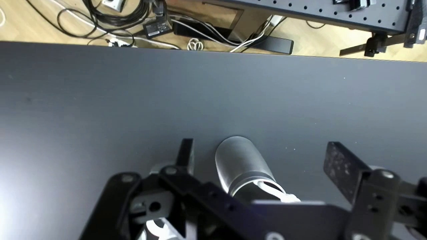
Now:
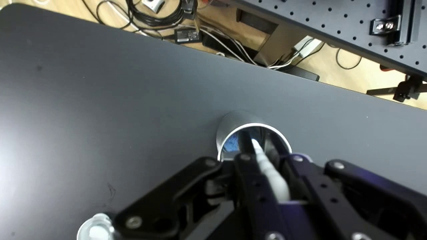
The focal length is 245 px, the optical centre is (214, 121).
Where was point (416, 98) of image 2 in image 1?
[384, 51]
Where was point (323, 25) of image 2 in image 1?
[290, 4]
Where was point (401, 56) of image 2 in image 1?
[364, 18]
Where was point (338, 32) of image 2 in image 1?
[305, 7]
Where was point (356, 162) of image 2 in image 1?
[341, 121]
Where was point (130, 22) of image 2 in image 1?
[96, 26]
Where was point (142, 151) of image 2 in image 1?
[149, 155]
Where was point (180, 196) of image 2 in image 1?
on the gripper
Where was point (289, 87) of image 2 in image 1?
[270, 66]
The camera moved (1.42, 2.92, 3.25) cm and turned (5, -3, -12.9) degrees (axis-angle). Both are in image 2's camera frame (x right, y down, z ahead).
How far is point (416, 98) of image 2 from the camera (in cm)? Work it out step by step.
Match in image 1: (384, 51)
Lens distortion: small
Corrected for the turn = (384, 51) rotated by (-5, 3, 12.9) degrees = (410, 113)
Disparity in y = 113 - 98 = 15 px
Pixels from centre = 113 - 121 = -8 px
Depth = (focal length · move down - pixels from centre · move ahead) / disparity = (245 · 2.92 - (-8) · 3.25) / 15 = (715.4 - (-26)) / 15 = 741.4 / 15 = 49.4 cm
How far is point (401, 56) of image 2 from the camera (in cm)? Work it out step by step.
Match in image 1: (364, 18)
Lens distortion: small
Corrected for the turn = (364, 18) rotated by (-5, 3, 12.9) degrees = (395, 76)
Disparity in y = 76 - 56 = 20 px
Pixels from centre = 76 - 121 = -45 px
Depth = (focal length · move down - pixels from centre · move ahead) / disparity = (245 · 2.92 - (-45) · 3.25) / 20 = (715.4 - (-146.25)) / 20 = 861.65 / 20 = 43.1 cm
